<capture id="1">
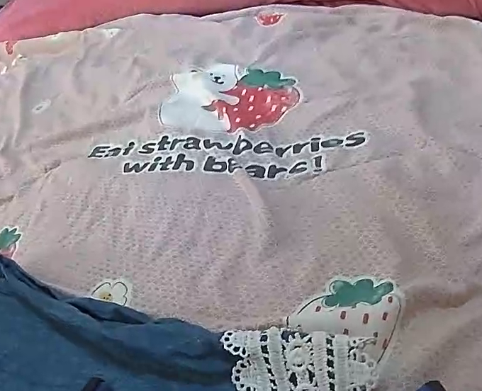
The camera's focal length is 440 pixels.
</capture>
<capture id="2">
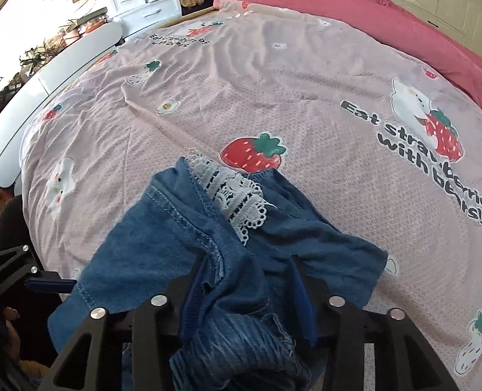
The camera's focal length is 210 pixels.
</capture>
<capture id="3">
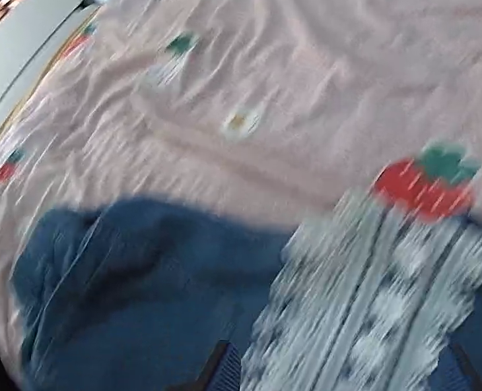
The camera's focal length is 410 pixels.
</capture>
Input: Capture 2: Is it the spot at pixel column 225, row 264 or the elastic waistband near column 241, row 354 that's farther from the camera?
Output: spot at pixel column 225, row 264
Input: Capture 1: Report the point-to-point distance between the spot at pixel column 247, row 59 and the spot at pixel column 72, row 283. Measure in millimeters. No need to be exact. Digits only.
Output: 335
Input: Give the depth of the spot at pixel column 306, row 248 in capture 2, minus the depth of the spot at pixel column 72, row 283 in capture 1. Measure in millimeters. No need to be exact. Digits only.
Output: -169
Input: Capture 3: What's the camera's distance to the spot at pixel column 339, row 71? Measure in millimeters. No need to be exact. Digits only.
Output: 279
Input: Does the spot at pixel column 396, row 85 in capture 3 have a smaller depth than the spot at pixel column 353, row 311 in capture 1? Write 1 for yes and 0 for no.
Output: 0
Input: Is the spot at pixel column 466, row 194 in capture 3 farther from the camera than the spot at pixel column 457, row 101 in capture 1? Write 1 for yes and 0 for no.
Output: 0
